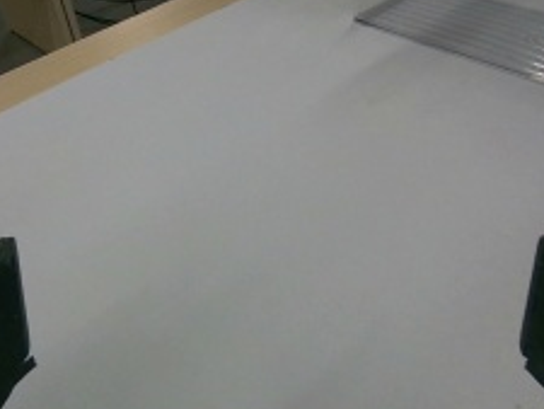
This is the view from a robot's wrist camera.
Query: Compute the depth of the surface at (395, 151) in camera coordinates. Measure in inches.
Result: 12.4
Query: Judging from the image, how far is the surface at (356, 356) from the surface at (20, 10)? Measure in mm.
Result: 1966
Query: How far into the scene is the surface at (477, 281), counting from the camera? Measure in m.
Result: 0.244
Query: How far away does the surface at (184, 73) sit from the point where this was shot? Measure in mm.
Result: 391
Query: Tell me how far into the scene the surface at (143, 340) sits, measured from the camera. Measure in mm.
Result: 225
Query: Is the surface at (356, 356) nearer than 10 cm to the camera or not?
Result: No
